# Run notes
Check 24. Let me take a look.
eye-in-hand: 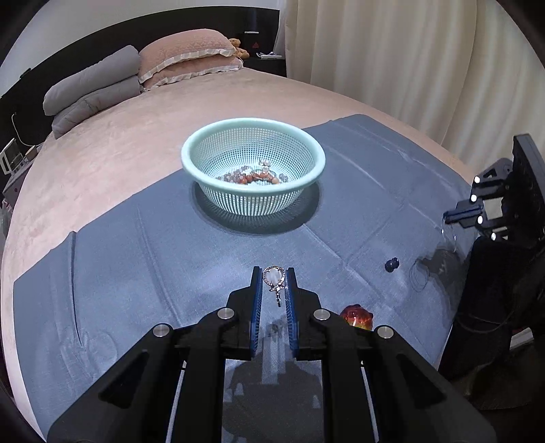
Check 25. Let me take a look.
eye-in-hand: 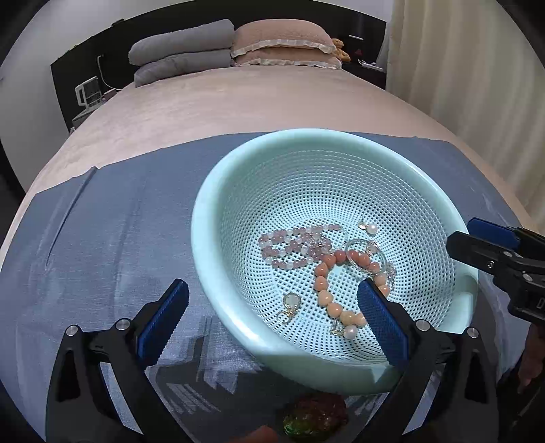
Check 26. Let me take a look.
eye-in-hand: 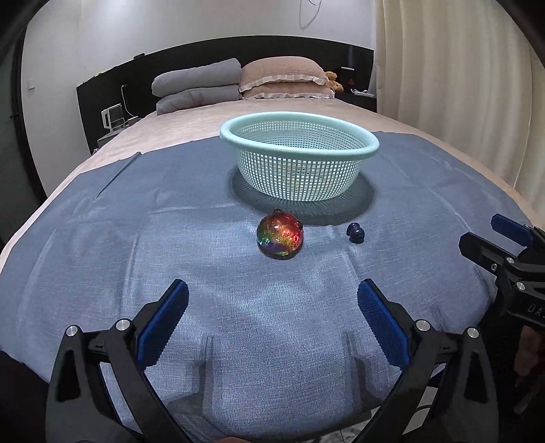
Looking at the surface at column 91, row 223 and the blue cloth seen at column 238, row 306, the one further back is the surface at column 91, row 223.
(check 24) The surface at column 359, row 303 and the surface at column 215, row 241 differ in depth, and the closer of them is the surface at column 359, row 303.
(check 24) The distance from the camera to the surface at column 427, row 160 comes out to 18 in.
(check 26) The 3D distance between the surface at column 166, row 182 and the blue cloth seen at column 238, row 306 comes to 10 in.
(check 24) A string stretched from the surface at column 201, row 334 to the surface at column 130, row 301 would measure 8 in.
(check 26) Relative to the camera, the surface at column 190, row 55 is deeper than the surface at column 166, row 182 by 36 in.
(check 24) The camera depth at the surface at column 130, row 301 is 8 in.
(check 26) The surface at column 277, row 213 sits 8 in from the camera.
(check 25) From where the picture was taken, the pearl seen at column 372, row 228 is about 8 in away.
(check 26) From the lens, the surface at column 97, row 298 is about 5 in away.
